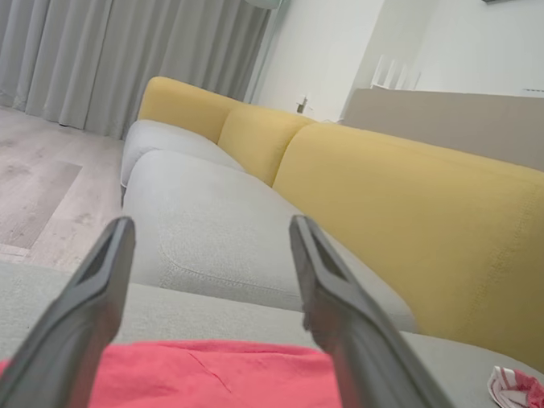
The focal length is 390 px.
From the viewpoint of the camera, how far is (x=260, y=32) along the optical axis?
11.688ft

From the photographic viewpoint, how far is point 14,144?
6.801ft

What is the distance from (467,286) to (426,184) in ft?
0.86

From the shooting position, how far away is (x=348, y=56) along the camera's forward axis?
2097 millimetres

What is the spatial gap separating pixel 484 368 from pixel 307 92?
207.4cm

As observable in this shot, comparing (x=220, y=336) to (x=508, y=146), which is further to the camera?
(x=508, y=146)

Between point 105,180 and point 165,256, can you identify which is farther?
point 105,180

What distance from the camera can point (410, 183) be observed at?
1.03 metres

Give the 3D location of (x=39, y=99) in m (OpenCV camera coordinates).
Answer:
(-1.974, -0.896, 3.073)

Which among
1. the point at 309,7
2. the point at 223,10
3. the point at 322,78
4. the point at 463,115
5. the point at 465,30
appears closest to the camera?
the point at 463,115

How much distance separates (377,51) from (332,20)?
536 mm

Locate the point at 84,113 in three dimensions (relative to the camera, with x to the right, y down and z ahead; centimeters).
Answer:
(-162.4, -79.0, 322.0)

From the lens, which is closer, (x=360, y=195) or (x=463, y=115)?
(x=360, y=195)

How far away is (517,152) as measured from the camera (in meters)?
1.16

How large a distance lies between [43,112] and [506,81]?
3.21 meters

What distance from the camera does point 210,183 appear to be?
45.83 inches

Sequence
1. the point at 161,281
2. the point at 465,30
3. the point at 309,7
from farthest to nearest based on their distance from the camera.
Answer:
the point at 309,7
the point at 465,30
the point at 161,281

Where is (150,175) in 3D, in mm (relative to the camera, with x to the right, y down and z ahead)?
(-374, -90, 1179)

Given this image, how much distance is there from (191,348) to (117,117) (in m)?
3.42

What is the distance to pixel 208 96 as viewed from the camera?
2779mm

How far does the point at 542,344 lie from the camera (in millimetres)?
875

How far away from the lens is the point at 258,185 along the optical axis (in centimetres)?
147.4

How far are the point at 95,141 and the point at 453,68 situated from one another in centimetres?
243.2
